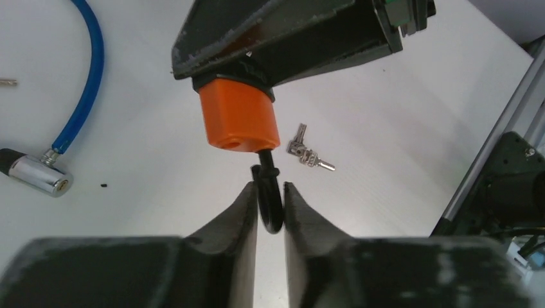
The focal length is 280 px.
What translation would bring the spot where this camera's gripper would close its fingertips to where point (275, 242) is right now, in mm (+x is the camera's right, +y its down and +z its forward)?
(3, 74, 142)

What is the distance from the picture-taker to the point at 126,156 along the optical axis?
280 mm

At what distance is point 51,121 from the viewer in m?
0.273

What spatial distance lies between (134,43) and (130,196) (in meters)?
0.170

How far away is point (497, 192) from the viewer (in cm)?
32.1

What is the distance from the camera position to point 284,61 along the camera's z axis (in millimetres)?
144

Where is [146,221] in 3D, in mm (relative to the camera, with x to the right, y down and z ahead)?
(-126, 65, 271)

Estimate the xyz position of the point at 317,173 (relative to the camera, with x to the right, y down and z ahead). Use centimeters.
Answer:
(5.0, 2.1, 31.7)

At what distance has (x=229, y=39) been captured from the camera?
0.102 m

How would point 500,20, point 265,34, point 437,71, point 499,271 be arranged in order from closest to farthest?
point 499,271, point 265,34, point 437,71, point 500,20

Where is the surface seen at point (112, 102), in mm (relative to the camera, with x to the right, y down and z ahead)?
(-170, -56, 289)

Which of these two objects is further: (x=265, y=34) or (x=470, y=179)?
(x=470, y=179)

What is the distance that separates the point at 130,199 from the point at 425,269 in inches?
11.40

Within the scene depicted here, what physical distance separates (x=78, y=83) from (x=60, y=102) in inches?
1.05

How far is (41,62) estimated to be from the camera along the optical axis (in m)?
0.284

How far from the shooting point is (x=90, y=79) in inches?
11.05

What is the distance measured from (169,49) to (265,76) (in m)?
0.229

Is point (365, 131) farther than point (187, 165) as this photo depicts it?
Yes

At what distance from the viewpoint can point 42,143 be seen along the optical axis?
26.7 centimetres

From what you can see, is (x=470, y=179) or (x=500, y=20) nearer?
(x=470, y=179)

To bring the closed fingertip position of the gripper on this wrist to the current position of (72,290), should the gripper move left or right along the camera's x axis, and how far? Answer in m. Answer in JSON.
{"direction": "left", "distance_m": 0.021}

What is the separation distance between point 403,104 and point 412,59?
0.073 metres

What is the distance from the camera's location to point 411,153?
0.348 metres

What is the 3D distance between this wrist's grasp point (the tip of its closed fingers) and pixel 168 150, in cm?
17.9

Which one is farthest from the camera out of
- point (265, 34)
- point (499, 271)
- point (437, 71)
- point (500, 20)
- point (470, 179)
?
point (500, 20)

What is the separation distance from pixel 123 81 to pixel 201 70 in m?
0.231

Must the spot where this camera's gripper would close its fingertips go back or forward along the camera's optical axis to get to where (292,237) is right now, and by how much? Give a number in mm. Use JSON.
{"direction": "back", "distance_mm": 67}
